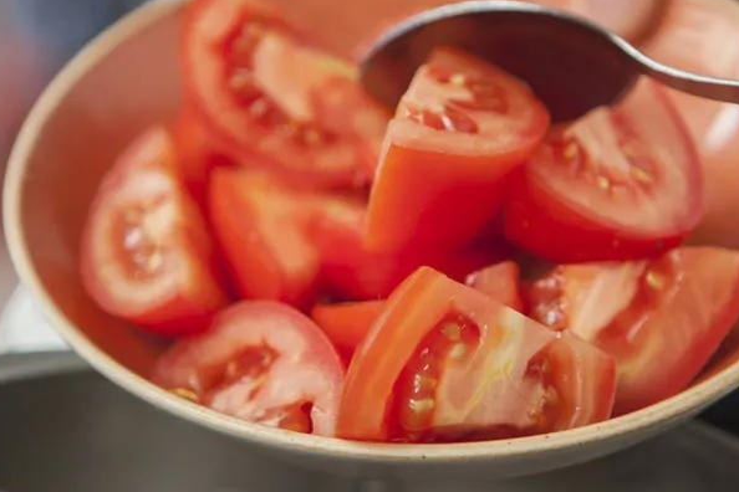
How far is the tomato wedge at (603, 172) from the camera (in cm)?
38.4
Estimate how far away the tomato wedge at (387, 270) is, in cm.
39.1
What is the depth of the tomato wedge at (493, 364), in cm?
35.1
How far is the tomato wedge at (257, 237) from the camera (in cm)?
39.4
